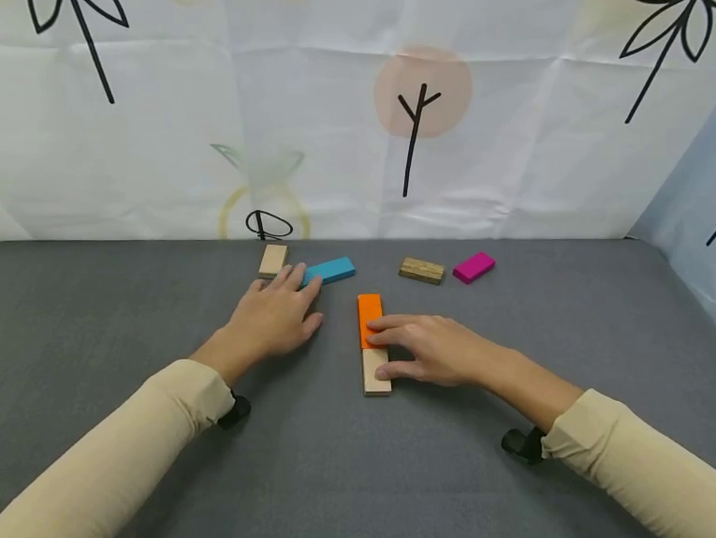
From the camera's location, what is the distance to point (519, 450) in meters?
0.414

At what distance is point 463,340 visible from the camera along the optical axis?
43.0 cm

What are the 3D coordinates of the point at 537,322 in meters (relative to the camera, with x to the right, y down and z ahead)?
(0.237, 0.079, 0.570)

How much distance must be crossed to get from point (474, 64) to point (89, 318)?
570mm

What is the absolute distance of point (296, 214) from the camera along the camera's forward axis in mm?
635

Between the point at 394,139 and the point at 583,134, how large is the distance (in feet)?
0.794

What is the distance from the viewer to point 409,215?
0.642 meters

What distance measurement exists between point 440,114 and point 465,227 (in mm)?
208

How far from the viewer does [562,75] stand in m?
0.497

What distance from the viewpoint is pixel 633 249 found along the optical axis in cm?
68.7

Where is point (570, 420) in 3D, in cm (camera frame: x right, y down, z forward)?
(17.1, 13.5, 34.9)

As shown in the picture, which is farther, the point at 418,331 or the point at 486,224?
the point at 486,224

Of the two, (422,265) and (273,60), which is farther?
(422,265)

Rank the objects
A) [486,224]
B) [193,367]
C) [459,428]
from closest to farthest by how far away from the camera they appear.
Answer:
[193,367] → [459,428] → [486,224]

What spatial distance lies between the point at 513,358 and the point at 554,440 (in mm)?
83

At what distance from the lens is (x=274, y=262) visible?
0.620 metres

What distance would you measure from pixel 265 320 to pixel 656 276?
56.7 centimetres

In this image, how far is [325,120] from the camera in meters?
0.523

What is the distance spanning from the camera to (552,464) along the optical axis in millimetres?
443

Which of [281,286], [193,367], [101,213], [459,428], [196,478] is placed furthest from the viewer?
[101,213]

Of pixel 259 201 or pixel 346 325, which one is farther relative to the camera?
pixel 259 201

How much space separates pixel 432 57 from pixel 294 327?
0.352 metres

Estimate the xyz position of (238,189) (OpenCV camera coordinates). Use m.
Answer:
(-0.163, -0.120, 0.601)
